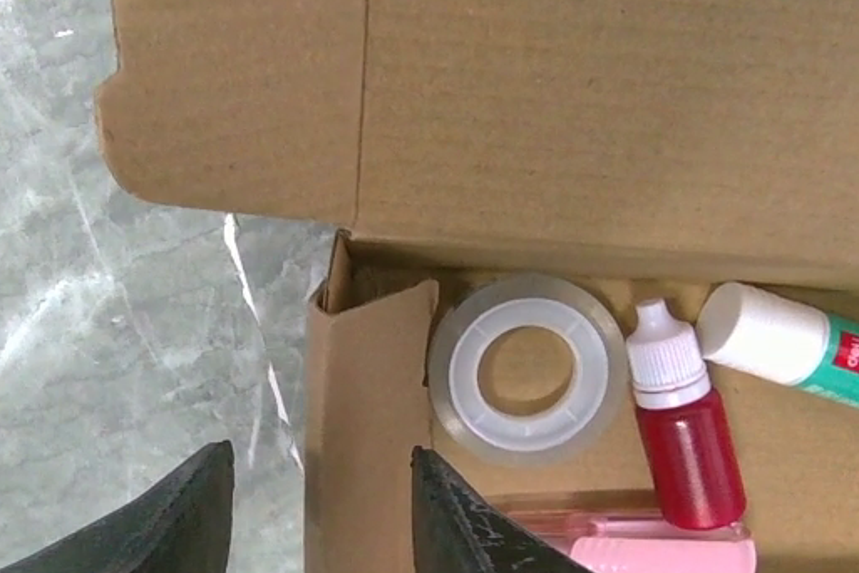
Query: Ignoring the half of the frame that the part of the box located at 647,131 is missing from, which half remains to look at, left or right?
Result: right
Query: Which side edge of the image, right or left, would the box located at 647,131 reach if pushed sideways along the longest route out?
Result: left
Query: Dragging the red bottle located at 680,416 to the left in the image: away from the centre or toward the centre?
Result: toward the centre
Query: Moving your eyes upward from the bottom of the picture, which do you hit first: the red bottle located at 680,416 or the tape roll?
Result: the red bottle
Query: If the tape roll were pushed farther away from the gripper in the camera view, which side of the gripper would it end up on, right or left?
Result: right
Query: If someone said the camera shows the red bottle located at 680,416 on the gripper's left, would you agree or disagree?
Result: disagree
